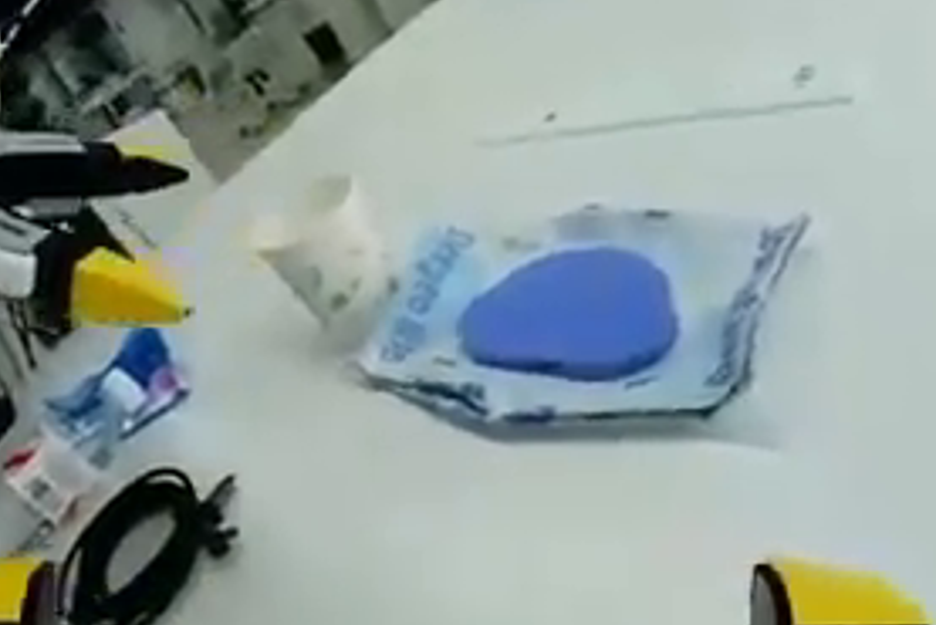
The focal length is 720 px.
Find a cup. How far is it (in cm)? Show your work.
Location: (326, 248)
Edge pixels: (287, 286), (374, 227)
Span in the image = √((374 - 287)² + (286 - 227)²) = 105 px
Real span ≈ 5.8 cm
Distance = focal length × real span / span in the image = 720 × 5.8 / 105 = 39.8 cm
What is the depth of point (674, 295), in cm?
29.1
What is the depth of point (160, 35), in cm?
514.9
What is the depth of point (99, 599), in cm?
32.5
